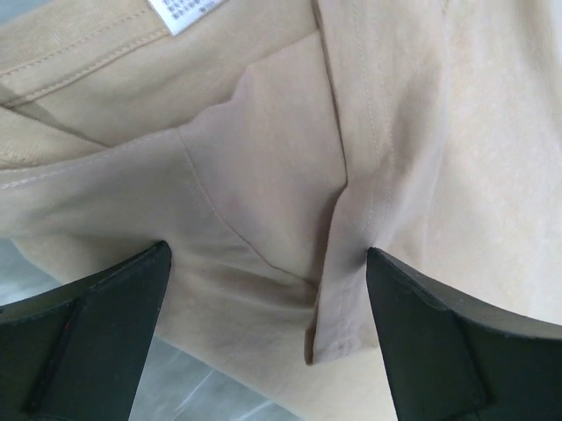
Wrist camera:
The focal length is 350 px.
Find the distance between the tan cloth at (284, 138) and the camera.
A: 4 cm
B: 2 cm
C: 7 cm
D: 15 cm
D: 15 cm
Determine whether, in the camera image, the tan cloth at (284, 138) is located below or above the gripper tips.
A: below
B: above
B: above
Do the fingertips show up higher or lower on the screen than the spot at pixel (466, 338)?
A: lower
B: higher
B: higher
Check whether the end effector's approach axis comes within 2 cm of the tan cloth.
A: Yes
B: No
B: No
